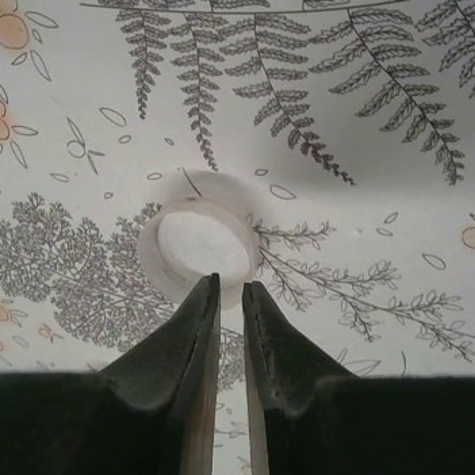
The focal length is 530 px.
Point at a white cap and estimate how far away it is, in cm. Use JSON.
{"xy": [196, 245], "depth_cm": 18.9}
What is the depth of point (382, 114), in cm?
14.6
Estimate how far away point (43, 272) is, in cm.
22.1
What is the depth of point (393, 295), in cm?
17.6
